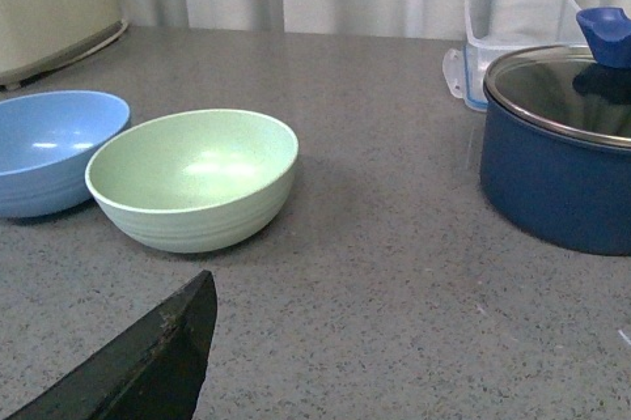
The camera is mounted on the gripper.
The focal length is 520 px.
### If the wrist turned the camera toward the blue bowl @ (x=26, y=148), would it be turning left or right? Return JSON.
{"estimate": "left"}

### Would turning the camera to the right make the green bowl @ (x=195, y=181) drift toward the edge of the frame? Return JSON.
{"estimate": "yes"}

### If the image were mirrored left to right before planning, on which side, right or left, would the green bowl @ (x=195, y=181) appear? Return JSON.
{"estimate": "right"}

